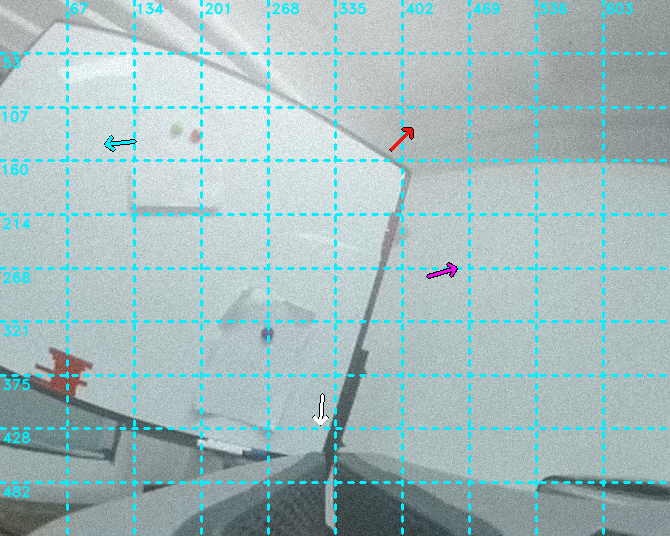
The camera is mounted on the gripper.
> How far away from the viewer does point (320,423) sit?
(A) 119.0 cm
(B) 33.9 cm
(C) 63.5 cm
C
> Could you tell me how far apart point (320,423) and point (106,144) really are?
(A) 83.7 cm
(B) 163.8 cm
A
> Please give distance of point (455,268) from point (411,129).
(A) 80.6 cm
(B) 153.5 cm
B
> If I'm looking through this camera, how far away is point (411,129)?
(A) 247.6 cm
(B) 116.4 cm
A
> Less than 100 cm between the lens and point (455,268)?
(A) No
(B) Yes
A
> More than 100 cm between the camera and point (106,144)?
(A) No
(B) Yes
A
